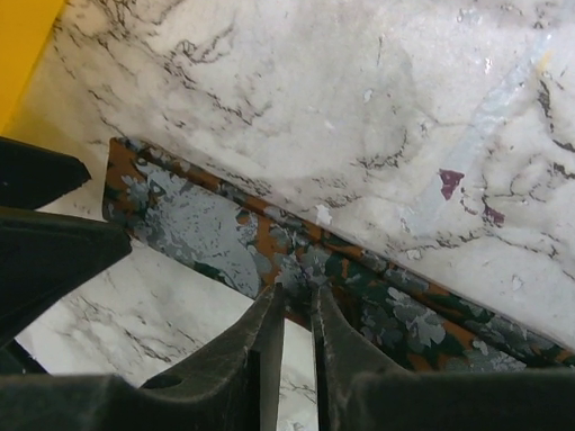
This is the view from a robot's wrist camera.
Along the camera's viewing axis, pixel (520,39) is 4.8 inches out.
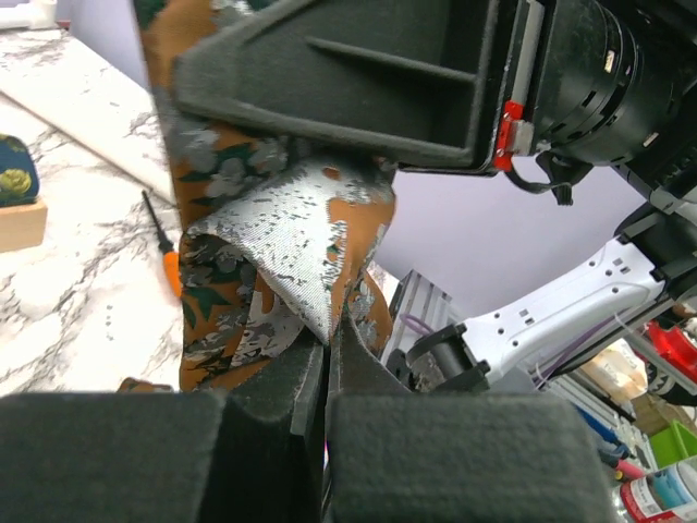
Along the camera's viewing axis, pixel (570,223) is 26.1 inches out.
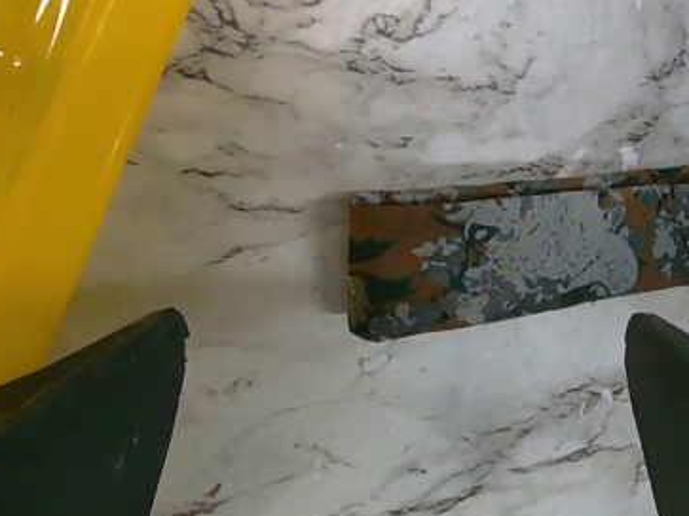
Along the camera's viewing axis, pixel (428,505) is 8.8 inches out.
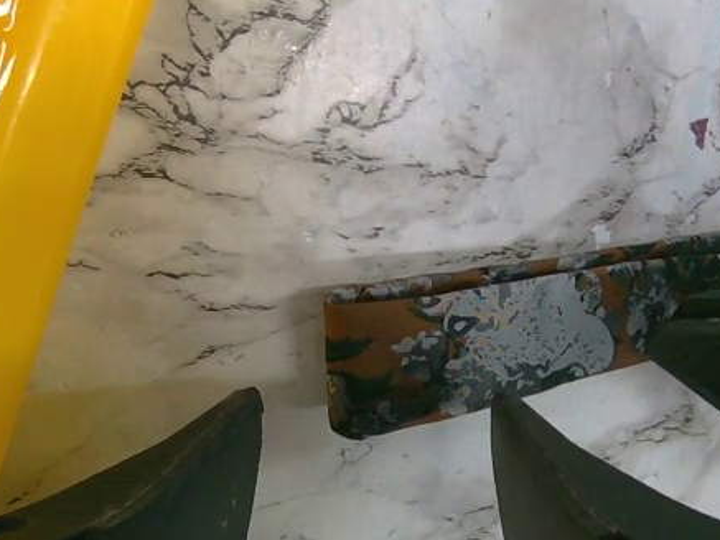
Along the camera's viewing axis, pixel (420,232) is 6.6 inches out.
